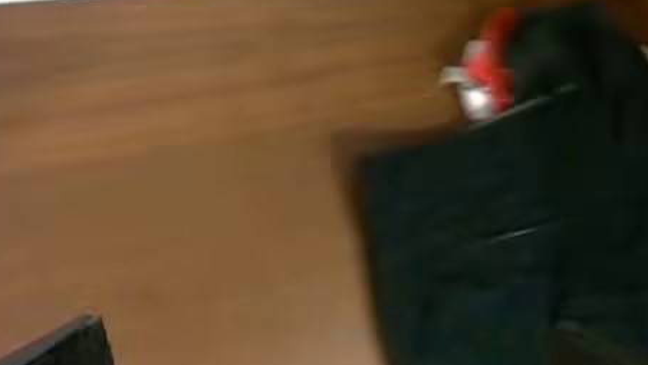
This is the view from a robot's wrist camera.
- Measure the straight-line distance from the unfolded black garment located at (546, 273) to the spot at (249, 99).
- Around 29.5 cm.
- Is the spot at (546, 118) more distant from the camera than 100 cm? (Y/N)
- N.
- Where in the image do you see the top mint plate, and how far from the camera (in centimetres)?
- No top mint plate in view.
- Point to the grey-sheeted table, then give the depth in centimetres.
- Not in frame.
